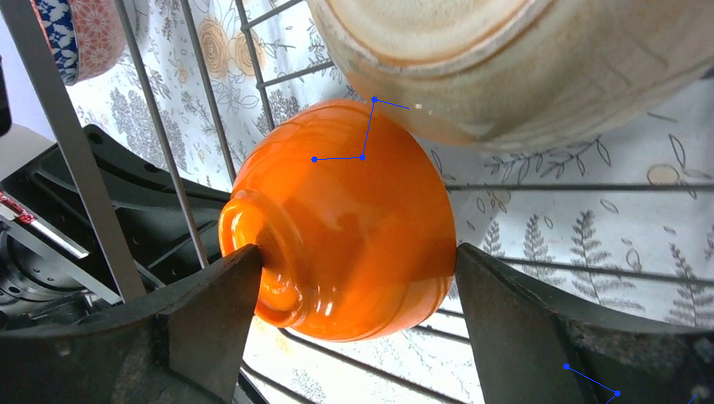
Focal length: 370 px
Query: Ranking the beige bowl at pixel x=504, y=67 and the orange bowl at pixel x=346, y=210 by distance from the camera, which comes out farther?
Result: the orange bowl
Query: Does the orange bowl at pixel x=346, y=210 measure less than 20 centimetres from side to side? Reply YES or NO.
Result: YES
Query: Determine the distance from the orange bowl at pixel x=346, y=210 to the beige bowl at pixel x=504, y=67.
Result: 7.1 centimetres
